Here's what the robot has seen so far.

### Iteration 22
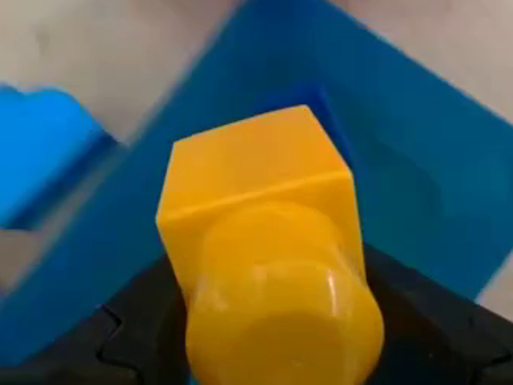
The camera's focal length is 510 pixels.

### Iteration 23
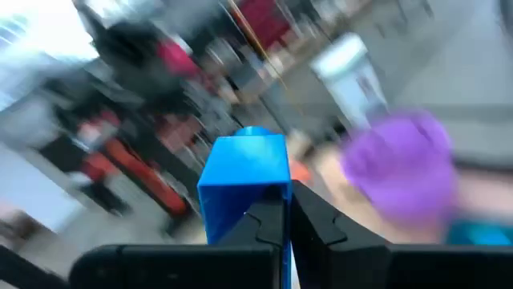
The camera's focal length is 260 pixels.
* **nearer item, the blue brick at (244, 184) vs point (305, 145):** The blue brick at (244, 184)
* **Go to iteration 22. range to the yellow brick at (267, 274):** 6.9 cm
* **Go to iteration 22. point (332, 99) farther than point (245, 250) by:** 15.5 cm
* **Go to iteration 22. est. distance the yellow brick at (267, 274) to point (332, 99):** 17.0 cm
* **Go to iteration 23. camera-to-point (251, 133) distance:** 12.9 cm
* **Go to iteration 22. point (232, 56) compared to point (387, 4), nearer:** Point (232, 56)
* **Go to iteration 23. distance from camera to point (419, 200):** 39.4 cm
